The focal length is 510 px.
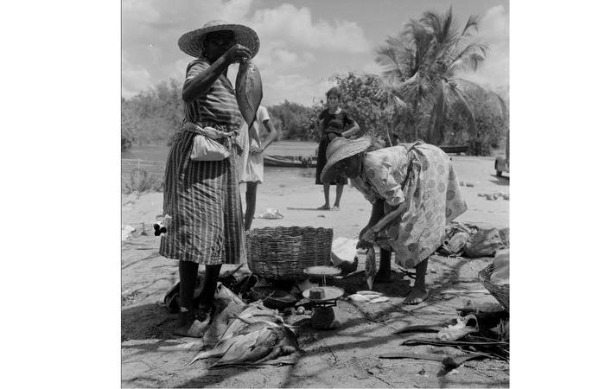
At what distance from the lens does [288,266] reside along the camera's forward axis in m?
3.70

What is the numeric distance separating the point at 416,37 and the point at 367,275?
1670 cm

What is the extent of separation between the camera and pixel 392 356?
268cm

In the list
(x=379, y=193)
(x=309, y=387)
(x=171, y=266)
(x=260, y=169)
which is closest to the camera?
(x=309, y=387)

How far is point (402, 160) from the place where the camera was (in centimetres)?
357

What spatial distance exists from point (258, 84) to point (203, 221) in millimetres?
885

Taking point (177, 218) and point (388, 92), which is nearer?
point (177, 218)

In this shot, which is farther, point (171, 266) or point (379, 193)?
point (171, 266)

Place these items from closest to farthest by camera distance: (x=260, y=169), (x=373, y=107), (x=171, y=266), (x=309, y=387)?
(x=309, y=387) → (x=171, y=266) → (x=260, y=169) → (x=373, y=107)

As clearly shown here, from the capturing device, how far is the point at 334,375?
252cm

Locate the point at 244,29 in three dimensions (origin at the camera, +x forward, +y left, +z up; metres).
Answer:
(3.04, 0.35, 0.98)

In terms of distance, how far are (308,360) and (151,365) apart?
2.76 ft

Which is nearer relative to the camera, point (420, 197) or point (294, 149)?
point (420, 197)

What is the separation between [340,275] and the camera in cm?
427

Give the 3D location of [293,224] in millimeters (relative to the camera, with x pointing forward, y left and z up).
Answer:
(6809, 120, -396)

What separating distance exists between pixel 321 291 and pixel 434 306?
38.8 inches

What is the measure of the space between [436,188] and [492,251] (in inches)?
59.6

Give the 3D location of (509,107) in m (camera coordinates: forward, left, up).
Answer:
(2.72, -1.10, 0.46)

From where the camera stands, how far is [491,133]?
21.8 meters

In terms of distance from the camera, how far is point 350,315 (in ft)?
11.1

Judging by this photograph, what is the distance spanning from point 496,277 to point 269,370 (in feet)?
4.54

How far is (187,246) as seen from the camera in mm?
2947

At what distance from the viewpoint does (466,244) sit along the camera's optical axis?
4.88 m
